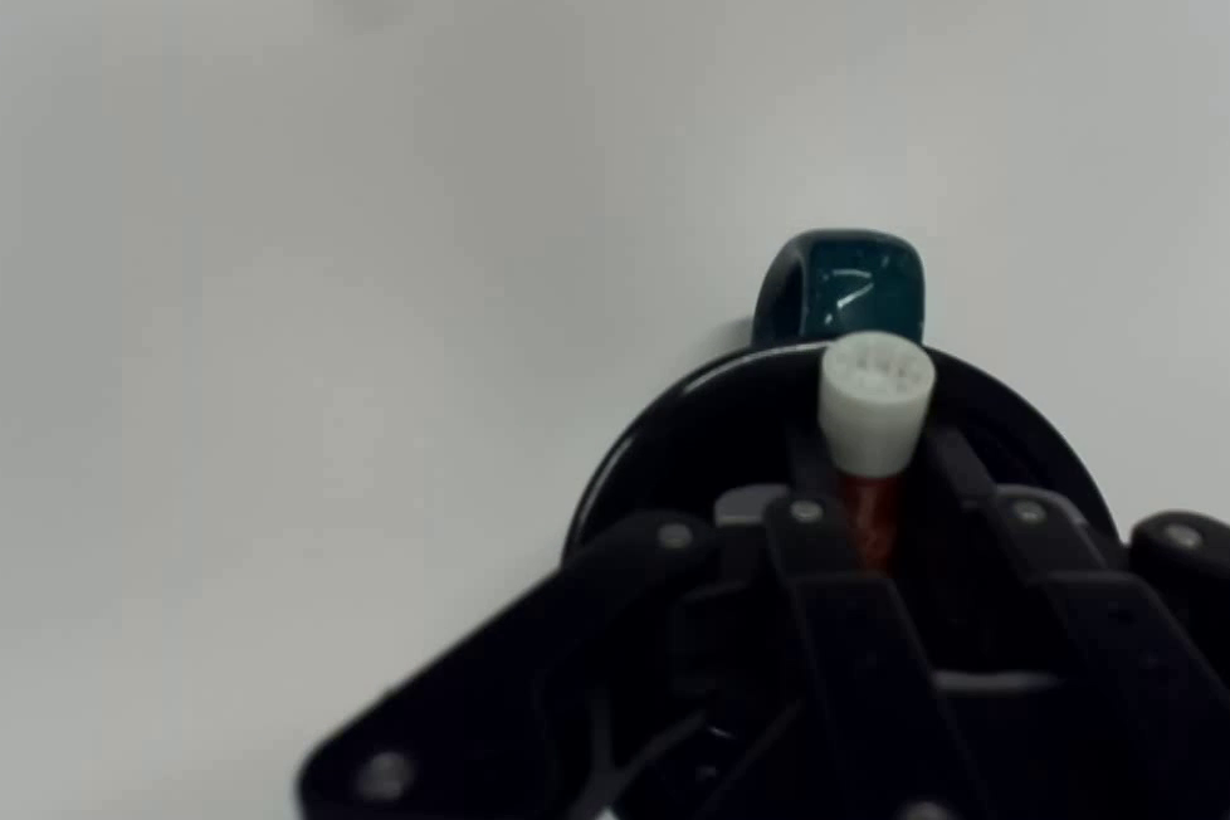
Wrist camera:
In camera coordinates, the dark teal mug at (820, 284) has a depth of 19.2 cm.
